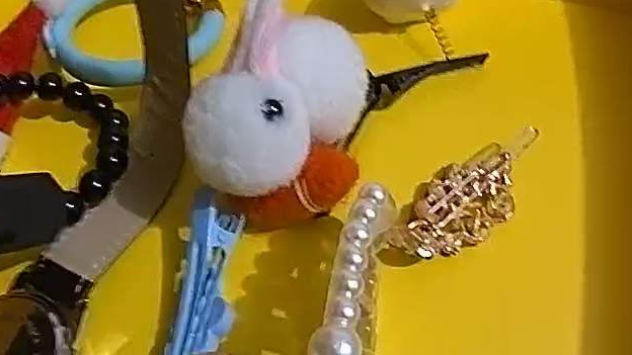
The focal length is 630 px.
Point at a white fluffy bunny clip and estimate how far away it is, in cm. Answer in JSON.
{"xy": [266, 121], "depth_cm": 13.2}
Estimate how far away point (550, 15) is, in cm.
19.4
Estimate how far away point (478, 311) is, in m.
0.149
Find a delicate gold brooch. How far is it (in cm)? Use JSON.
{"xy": [453, 212], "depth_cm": 15.6}
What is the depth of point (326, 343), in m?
0.116
